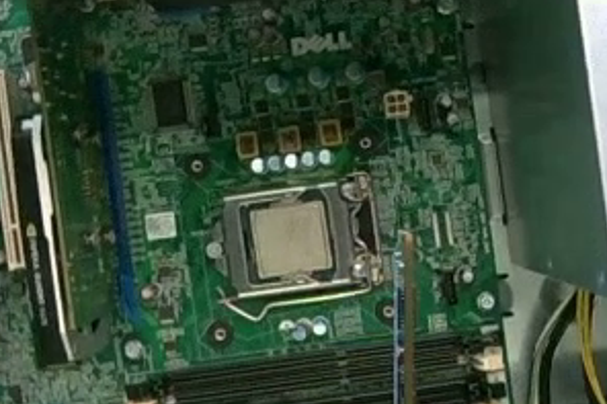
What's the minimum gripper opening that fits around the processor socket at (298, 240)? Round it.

2 inches

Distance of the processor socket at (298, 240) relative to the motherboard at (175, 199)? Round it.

2 inches

